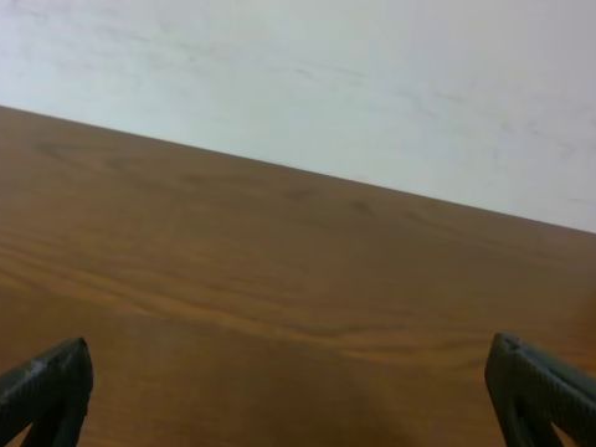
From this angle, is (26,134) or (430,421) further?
(26,134)

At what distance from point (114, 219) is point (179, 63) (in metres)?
0.244

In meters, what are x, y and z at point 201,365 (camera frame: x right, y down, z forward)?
(-0.068, 0.100, 0.281)

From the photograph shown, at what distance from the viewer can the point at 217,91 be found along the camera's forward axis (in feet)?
1.777

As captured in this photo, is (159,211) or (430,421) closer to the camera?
(430,421)

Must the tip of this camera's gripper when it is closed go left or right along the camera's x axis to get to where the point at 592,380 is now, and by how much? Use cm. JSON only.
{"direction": "right", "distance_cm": 5.5}

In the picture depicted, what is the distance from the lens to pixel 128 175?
482 mm

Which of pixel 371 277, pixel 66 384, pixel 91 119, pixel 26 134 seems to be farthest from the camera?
pixel 91 119

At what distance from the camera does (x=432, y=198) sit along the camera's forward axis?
2.021 feet

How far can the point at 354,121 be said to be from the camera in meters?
0.556

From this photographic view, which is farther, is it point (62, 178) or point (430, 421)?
point (62, 178)

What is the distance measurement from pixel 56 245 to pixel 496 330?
16.20 inches

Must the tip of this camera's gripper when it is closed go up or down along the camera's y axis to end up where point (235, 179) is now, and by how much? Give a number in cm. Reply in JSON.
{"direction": "up", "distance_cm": 9.3}

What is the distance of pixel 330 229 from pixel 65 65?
425 millimetres

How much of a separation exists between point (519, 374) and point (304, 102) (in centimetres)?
50.2

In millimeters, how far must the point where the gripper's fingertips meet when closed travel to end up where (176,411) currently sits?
189

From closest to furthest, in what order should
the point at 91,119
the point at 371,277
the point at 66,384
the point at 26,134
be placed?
the point at 66,384, the point at 371,277, the point at 26,134, the point at 91,119

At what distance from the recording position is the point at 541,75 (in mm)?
528

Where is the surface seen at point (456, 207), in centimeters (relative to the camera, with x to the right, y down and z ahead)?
(23.7, -2.3, 61.0)

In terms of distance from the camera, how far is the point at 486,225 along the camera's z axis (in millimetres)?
581

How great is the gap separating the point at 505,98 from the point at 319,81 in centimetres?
25.0

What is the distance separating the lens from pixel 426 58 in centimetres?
51.7

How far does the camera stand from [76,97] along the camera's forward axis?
557 millimetres

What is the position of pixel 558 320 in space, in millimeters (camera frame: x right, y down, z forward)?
(268, 100, 421)

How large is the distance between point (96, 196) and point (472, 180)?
50.5cm

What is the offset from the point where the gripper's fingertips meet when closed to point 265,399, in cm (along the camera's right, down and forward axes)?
(-1.9, 8.4, 17.5)

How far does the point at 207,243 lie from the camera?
40.1 centimetres
